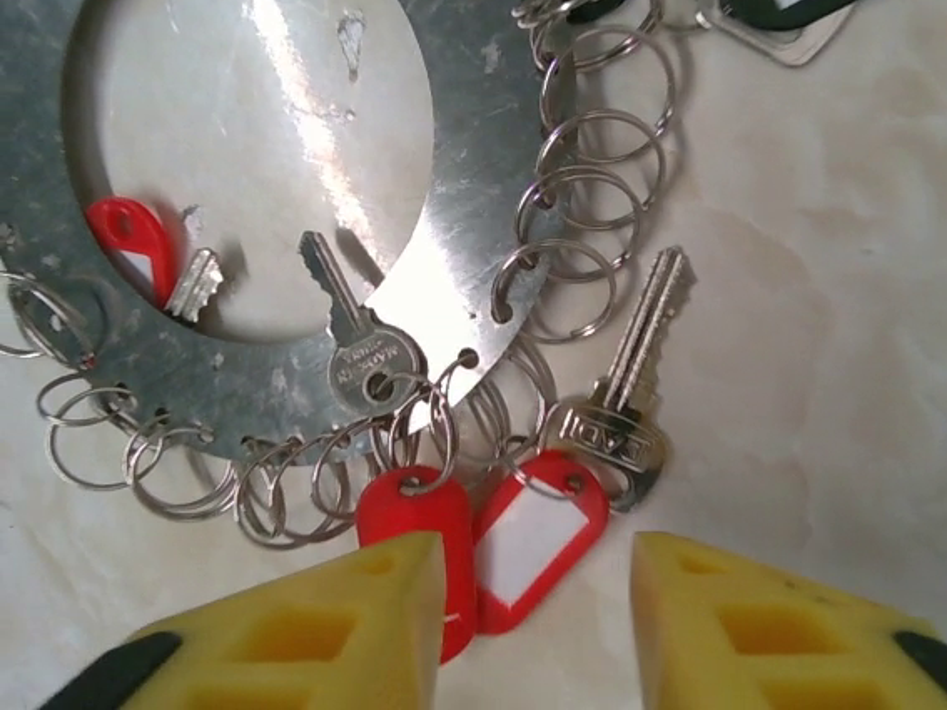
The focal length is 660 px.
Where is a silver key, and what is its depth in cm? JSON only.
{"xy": [376, 351], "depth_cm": 13.2}
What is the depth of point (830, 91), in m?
0.11
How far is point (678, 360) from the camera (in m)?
0.12
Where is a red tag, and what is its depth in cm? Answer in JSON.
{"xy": [124, 224], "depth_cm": 14.5}
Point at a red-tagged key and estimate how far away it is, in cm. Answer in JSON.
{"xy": [531, 535], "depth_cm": 13.5}
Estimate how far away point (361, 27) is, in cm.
12.8
